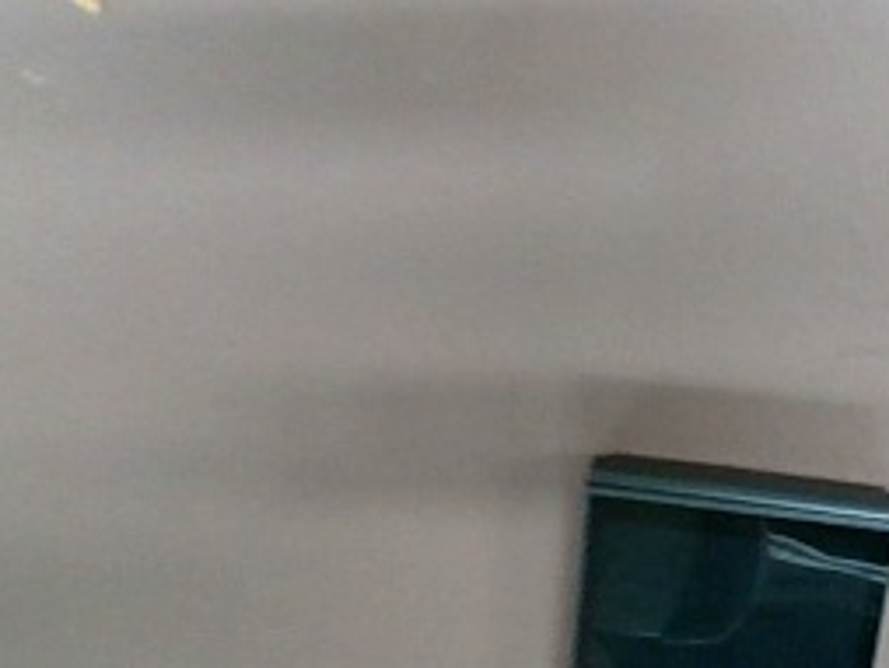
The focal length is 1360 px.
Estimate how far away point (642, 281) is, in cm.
30.6
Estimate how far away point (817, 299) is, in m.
0.30
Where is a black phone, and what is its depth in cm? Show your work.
Location: (733, 585)
Opposite edges: (580, 617), (874, 656)
Apparent span = √((874 - 580)² + (656 - 617)²) = 297 px
Real span ≈ 6.7 cm
Distance = focal length · real span / apparent span = 1360 · 6.7 / 297 = 30.7 cm
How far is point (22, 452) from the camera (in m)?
0.33
